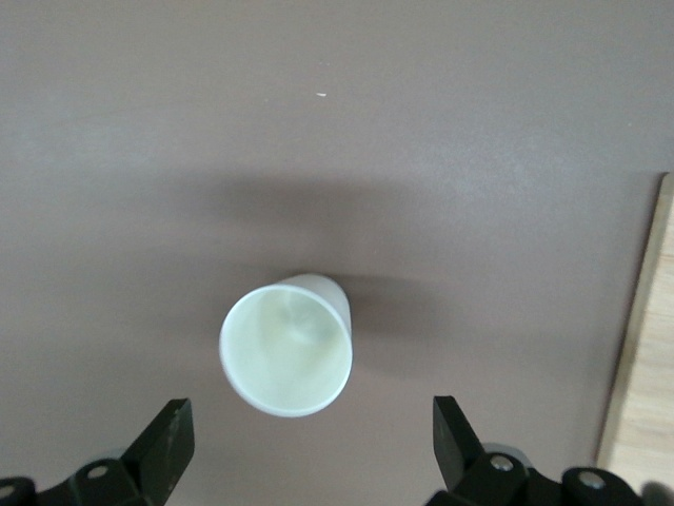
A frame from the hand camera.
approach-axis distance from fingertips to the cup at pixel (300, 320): 140 millimeters
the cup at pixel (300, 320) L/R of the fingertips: left
